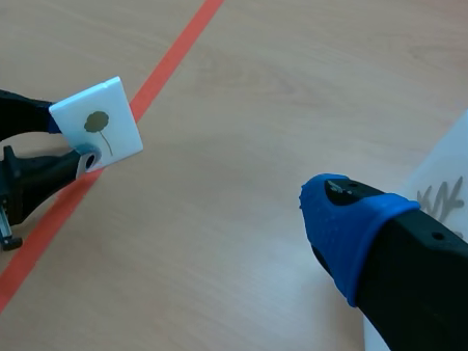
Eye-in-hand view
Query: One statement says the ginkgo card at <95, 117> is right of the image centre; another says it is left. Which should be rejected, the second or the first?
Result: The first
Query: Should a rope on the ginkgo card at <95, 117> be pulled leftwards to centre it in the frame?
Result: No
